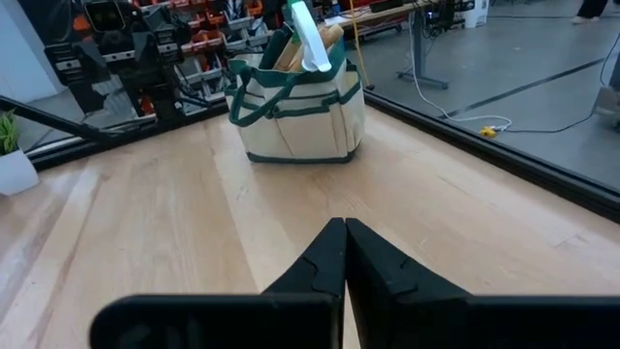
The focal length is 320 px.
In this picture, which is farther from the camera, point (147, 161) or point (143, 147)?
point (143, 147)

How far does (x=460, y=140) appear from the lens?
1.363 feet

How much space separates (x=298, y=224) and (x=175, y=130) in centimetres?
48.1

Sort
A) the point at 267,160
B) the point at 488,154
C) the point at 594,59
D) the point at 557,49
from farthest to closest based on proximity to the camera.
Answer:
the point at 557,49 → the point at 594,59 → the point at 267,160 → the point at 488,154

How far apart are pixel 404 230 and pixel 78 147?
68.7 centimetres

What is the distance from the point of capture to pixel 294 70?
1.333 feet

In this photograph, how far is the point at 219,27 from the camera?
83.62 inches

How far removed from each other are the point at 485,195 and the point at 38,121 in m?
0.769

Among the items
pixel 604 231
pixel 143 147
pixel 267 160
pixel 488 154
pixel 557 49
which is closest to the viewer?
pixel 604 231

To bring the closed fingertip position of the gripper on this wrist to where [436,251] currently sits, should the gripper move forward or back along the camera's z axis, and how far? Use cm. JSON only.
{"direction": "forward", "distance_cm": 17.0}

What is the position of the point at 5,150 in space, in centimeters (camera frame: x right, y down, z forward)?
(-52.0, -4.4, 52.7)

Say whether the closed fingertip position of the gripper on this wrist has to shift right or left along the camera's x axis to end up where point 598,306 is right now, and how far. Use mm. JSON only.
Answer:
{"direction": "right", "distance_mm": 21}

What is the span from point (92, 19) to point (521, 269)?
616mm

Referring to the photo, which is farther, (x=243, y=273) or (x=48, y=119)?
(x=48, y=119)

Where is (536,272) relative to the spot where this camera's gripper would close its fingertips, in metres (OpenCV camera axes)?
(0.165, 0.057, 0.133)

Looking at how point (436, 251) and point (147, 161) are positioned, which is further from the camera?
point (147, 161)

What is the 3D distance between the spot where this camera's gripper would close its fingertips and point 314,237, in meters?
0.220

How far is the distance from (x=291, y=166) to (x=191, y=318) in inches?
16.78

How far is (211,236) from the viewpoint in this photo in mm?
356

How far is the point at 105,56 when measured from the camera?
1.540 feet

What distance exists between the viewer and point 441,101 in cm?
268.3

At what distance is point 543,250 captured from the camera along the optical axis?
259mm

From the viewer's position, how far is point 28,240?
418mm

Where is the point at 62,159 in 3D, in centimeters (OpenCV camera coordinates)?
(-51.8, -3.6, 64.5)

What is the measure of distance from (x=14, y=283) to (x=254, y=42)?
213.0 cm

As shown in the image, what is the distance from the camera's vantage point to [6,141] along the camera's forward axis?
1.720 ft

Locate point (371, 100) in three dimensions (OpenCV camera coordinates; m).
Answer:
(0.114, -0.145, 0.596)
